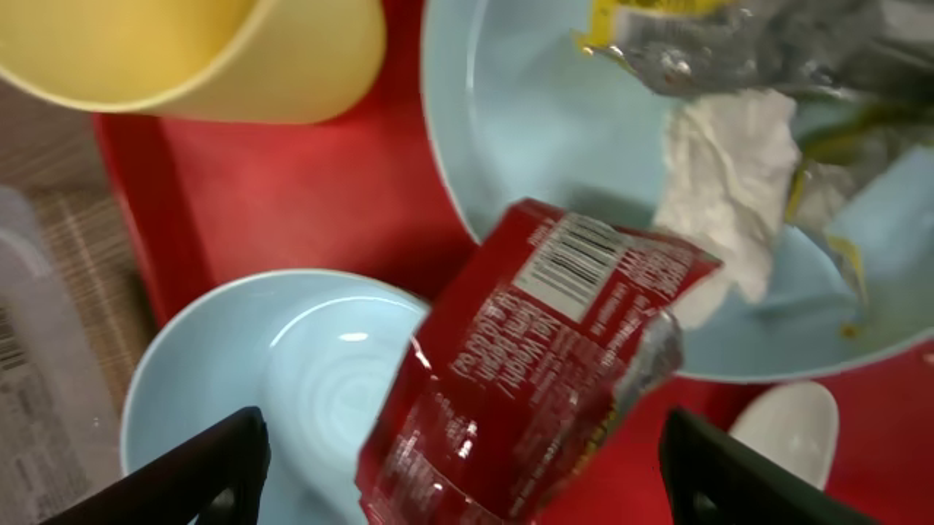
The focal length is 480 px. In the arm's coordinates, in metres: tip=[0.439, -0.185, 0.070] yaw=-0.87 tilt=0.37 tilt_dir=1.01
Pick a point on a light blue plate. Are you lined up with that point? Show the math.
Light blue plate: at (526, 118)
Where the gripper would land: (468, 413)
Offset right in the image ≈ 0.011 m
Offset up in the image ≈ 0.075 m
Image right, in the arm's axes = (cos(yaw), sin(yaw)) = (cos(-0.87), sin(-0.87)) = (0.645, -0.764)
Image up, in the arm's axes = (-sin(yaw), cos(yaw)) = (0.764, 0.645)
Move = offset right × image right + offset up × image up = 0.011 × (0.645, -0.764) + 0.075 × (0.764, 0.645) = (0.064, 0.040) m
New position = tip + move = (0.439, -0.185) + (0.064, 0.040) = (0.503, -0.145) m
Length of the move = √(0.064² + 0.040²) = 0.075 m
Lined up (within 0.02 m)? 0.075 ≥ 0.02, so no
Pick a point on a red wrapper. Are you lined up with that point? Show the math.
Red wrapper: at (540, 363)
Where the gripper would land: (468, 413)
Offset right in the image ≈ 0.015 m
Offset up in the image ≈ 0.012 m
Image right, in the arm's axes = (cos(yaw), sin(yaw)) = (cos(-0.87), sin(-0.87)) = (0.645, -0.764)
Image up, in the arm's axes = (-sin(yaw), cos(yaw)) = (0.764, 0.645)
Move = offset right × image right + offset up × image up = 0.015 × (0.645, -0.764) + 0.012 × (0.764, 0.645) = (0.019, -0.004) m
New position = tip + move = (0.439, -0.185) + (0.019, -0.004) = (0.458, -0.189) m
Length of the move = √(0.019² + (-0.004)²) = 0.019 m
Lined up (within 0.02 m)? 0.019 < 0.02, so yes
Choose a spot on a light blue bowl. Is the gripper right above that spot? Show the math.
Light blue bowl: at (278, 381)
Where the gripper would land: (468, 413)
Offset right in the image ≈ -0.079 m
Offset up in the image ≈ -0.019 m (as if seen from straight overhead; perspective puts the point's pixel above the landing spot)
Image right, in the arm's axes = (cos(yaw), sin(yaw)) = (cos(-0.87), sin(-0.87)) = (0.645, -0.764)
Image up, in the arm's axes = (-sin(yaw), cos(yaw)) = (0.764, 0.645)
Move = offset right × image right + offset up × image up = -0.079 × (0.645, -0.764) + (-0.019) × (0.764, 0.645) = (-0.065, 0.048) m
New position = tip + move = (0.439, -0.185) + (-0.065, 0.048) = (0.374, -0.137) m
Length of the move = √((-0.065)² + 0.048²) = 0.081 m
Lined up (within 0.02 m)? 0.081 ≥ 0.02, so no
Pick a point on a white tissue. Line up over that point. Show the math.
White tissue: at (730, 161)
Where the gripper would land: (468, 413)
Offset right in the image ≈ 0.059 m
Offset up in the image ≈ 0.056 m
Image right, in the arm's axes = (cos(yaw), sin(yaw)) = (cos(-0.87), sin(-0.87)) = (0.645, -0.764)
Image up, in the arm's axes = (-sin(yaw), cos(yaw)) = (0.764, 0.645)
Move = offset right × image right + offset up × image up = 0.059 × (0.645, -0.764) + 0.056 × (0.764, 0.645) = (0.081, -0.009) m
New position = tip + move = (0.439, -0.185) + (0.081, -0.009) = (0.520, -0.194) m
Length of the move = √(0.081² + (-0.009)²) = 0.081 m
Already lined up (within 0.02 m)? 0.081 ≥ 0.02, so no
